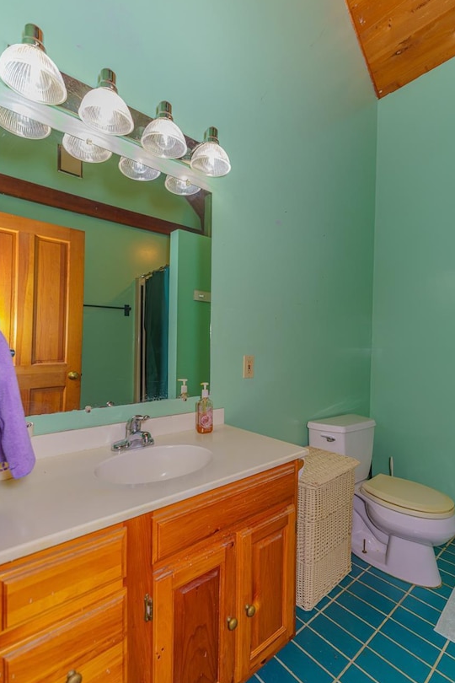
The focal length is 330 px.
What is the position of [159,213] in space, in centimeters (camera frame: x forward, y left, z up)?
(144, 29, 54)

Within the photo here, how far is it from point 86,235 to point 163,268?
1.05 feet

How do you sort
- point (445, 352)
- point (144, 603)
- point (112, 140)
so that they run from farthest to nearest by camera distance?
point (445, 352), point (112, 140), point (144, 603)

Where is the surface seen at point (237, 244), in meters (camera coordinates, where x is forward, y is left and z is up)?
(1.68, -0.05, 0.49)

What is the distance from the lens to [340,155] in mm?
2282

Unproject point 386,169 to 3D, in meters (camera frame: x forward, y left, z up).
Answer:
(2.53, -1.20, 1.30)

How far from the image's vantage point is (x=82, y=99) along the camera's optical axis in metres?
1.19

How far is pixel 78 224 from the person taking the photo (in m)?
1.23

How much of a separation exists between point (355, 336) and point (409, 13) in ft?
6.61

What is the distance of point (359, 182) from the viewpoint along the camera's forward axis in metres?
2.44

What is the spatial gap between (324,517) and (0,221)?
1.76m

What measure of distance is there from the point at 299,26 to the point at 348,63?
1.75 feet

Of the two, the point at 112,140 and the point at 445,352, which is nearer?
the point at 112,140

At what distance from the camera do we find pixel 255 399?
1.76 m

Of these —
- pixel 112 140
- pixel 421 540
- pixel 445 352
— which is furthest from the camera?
pixel 445 352

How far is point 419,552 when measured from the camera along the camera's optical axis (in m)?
1.65

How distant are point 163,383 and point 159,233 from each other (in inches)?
25.2

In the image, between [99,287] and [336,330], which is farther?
[336,330]

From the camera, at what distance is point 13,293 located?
107 centimetres

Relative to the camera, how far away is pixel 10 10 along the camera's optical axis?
1054mm

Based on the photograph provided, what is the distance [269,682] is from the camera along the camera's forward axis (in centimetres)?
115

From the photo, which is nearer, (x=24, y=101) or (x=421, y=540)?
(x=24, y=101)

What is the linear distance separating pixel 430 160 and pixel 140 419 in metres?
2.52
